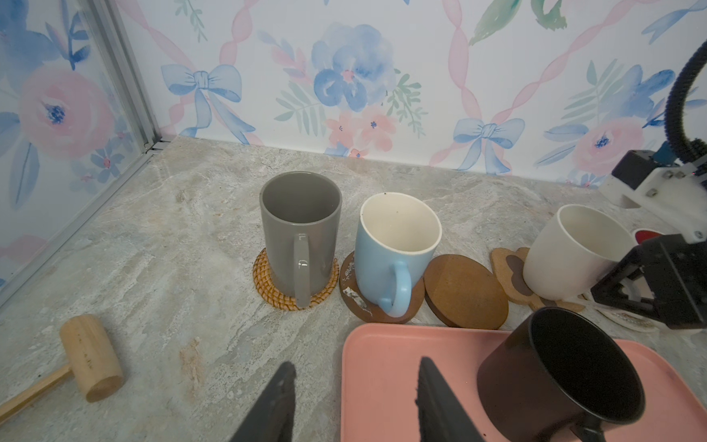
### How far does the point at [560, 80] lie from the point of view of this shot? (Unit: metres) Number only.
0.505

### Distance of the point at [283, 36] from the lens? (Unit: metres) Number only.
0.459

### For this image, determine the depth of the point at [266, 431]. (Unit: metres) Number only.
0.065

### Distance from the point at [434, 272] to the point at [122, 97]? (Unit: metres) Number only.
0.602

### The point at [530, 61] — depth? (Unit: metres) Number only.
0.486

### which one is more distant the point at [122, 97] or the point at [434, 272]
point at [122, 97]

### The point at [530, 61] from the point at [560, 80], distance? (Unit: metres) Number only.
0.074

### Looking at this photo, what's the depth of the point at [137, 70]? (Unit: metres) Number only.
0.485

